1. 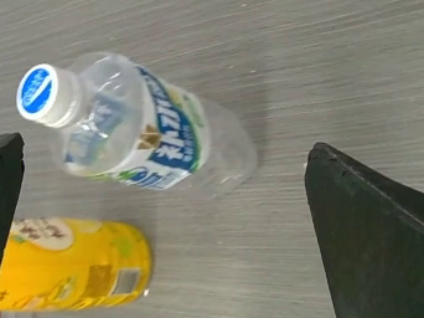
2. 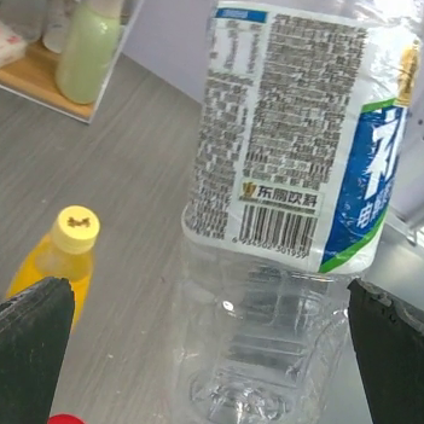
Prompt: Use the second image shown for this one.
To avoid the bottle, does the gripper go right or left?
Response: left

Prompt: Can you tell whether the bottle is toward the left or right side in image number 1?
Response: left

